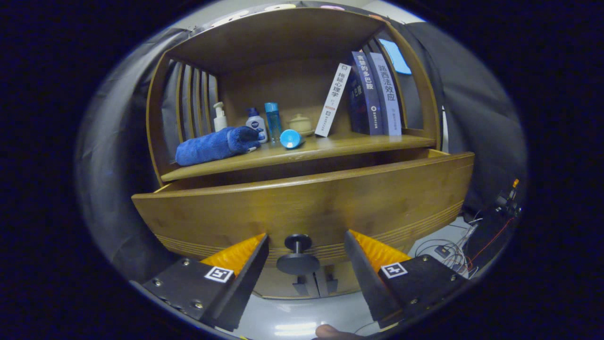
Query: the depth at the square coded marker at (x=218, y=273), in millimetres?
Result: Looks like 59 millimeters.
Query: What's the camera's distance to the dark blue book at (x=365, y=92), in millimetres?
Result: About 285 millimeters from the camera.
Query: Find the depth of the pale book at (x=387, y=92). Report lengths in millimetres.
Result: It's about 253 millimeters away.
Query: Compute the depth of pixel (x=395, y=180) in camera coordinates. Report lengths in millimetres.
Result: Roughly 133 millimeters.
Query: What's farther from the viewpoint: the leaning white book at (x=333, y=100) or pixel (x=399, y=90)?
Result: The leaning white book at (x=333, y=100), it's more distant.
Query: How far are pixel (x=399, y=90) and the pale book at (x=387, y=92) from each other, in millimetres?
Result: About 45 millimeters apart.
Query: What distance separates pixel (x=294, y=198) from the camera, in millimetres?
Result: It's roughly 134 millimeters from the lens.
